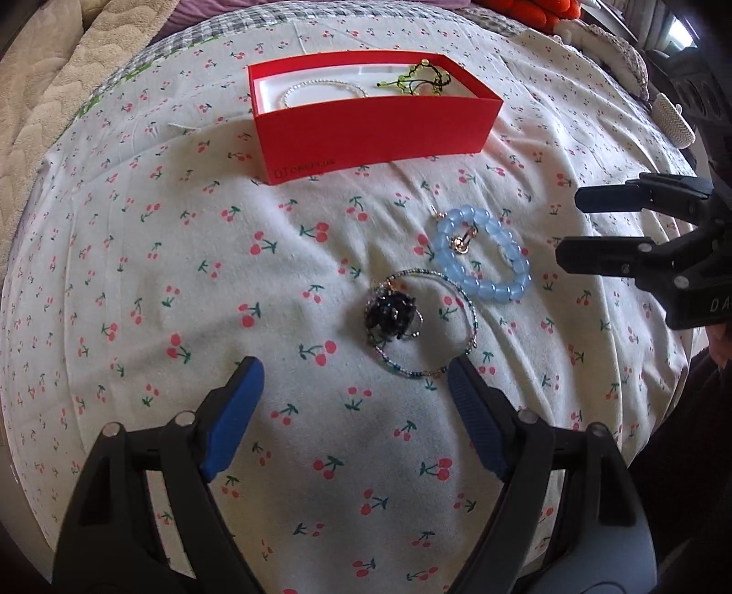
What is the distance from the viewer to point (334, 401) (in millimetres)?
124

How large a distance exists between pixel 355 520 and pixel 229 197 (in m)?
0.194

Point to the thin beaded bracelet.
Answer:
(427, 322)

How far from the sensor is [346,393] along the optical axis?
0.127m

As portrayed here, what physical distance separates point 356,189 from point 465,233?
0.252ft

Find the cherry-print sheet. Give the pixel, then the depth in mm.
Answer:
[182,283], 141 mm

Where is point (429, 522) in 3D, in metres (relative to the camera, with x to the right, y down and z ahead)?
(0.038, 0.119, 0.102)

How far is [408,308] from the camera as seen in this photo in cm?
14.1

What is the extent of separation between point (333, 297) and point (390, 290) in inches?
1.23

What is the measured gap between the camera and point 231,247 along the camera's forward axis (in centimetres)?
14.9

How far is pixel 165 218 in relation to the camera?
0.156m

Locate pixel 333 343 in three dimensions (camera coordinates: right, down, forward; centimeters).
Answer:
(-1.0, 2.8, 13.8)

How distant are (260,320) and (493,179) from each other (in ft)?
0.635

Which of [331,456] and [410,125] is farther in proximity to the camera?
[410,125]

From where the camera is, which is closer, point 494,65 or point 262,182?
point 262,182

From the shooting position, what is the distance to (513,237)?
174mm

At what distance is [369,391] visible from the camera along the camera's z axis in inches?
5.05

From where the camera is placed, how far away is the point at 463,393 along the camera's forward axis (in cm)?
9.5

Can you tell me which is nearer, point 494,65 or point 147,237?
point 147,237
